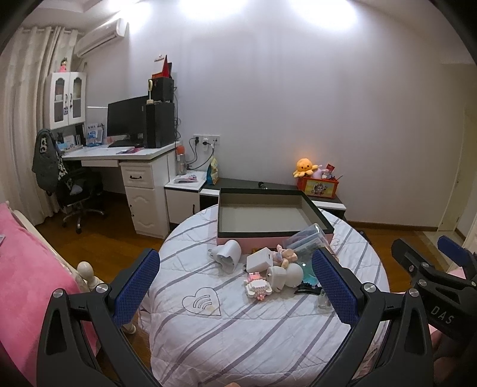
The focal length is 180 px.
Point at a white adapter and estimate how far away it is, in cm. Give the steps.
Position in the image: (228, 253)
Edge pixels: (218, 263), (239, 244)
Size in the image = √((239 - 218)² + (263 - 244)²) = 28 px
Real size ≈ 5.8 cm
Distance from the camera = focal length · real size / size in the image = 180 · 5.8 / 28 = 37.3 cm
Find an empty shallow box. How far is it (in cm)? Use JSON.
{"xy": [262, 214], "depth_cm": 55.1}
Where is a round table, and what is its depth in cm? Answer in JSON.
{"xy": [209, 336], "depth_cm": 21.6}
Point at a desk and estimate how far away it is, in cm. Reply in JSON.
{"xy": [125, 155], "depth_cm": 116.4}
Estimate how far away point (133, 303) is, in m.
0.069
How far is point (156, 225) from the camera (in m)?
1.416
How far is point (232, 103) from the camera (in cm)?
143.0
